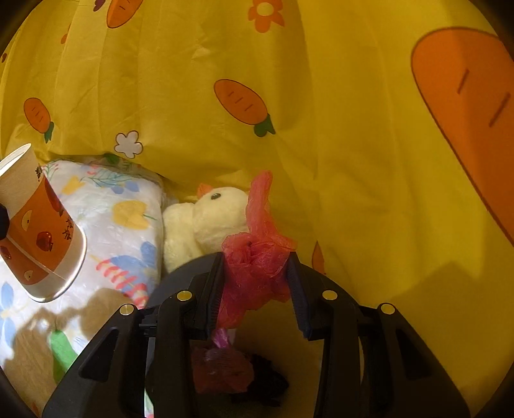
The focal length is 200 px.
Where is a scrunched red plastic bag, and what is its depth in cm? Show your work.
Pixel: (256, 257)
Opposite edges: (222, 248), (290, 252)
Size in the image = sqrt((290 - 222)**2 + (252 - 248)**2) = 68 px
Real size ~ 4.0 cm
Distance from the camera = focal length * real size / size in the image = 200 * 4.0 / 68 = 11.8 cm
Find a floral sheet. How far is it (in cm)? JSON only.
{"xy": [116, 202], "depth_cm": 29.2}
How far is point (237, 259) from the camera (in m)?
0.111
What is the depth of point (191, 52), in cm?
30.6
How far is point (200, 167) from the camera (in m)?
0.435
